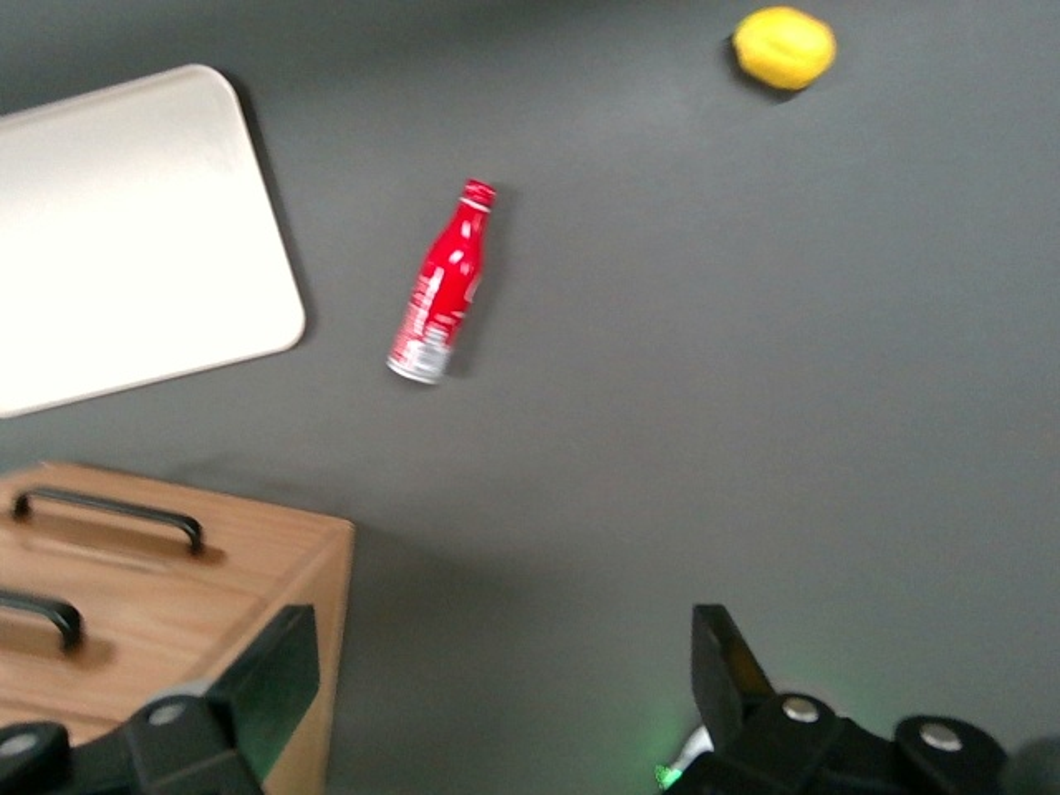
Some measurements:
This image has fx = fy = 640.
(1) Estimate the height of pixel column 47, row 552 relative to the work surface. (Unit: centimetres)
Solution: Its height is 16.1 centimetres.
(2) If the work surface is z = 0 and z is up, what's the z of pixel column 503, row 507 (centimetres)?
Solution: Its height is 0.0 centimetres.
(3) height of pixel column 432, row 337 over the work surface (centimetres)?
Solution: Its height is 3.6 centimetres.
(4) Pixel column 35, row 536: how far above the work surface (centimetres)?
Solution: Its height is 14.4 centimetres.
